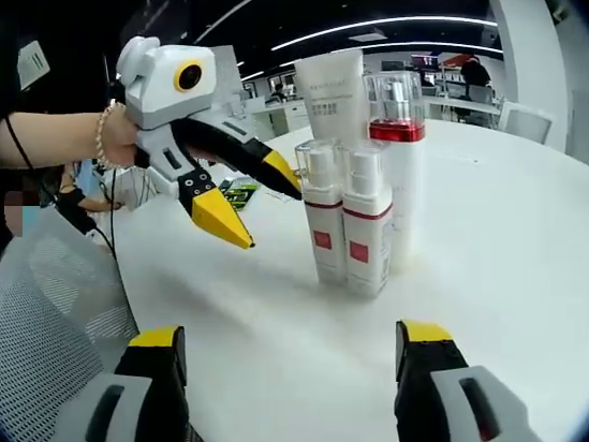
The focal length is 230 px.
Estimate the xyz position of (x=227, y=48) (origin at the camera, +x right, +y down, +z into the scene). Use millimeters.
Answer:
(-1350, -3593, 3558)

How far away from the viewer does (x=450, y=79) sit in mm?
3070

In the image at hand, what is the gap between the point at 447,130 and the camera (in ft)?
2.099

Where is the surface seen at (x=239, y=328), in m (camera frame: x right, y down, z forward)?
(-0.046, 0.092, 0.174)

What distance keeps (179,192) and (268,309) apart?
0.122m

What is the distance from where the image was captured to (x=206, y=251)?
284mm

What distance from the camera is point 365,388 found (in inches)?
4.40

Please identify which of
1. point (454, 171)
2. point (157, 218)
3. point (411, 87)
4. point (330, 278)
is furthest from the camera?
point (157, 218)

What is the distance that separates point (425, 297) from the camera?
6.30 inches

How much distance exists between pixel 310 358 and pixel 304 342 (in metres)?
0.015

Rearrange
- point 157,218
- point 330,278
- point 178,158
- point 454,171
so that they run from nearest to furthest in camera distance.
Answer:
point 178,158
point 330,278
point 454,171
point 157,218

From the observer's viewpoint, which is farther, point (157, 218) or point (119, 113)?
point (157, 218)

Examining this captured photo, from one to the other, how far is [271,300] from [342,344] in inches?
3.04

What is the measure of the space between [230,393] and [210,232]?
119mm

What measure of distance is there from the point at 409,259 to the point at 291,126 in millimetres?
3091

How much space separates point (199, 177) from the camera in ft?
0.492

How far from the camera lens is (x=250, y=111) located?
3432 mm

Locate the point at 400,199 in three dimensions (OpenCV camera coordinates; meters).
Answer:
(0.078, -0.016, 0.153)

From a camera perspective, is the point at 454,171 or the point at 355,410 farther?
the point at 454,171

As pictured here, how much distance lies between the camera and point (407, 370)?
2.44 inches

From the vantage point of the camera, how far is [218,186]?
1.649 feet

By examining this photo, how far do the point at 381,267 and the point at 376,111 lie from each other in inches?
4.49

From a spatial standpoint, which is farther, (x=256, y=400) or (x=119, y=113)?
(x=119, y=113)
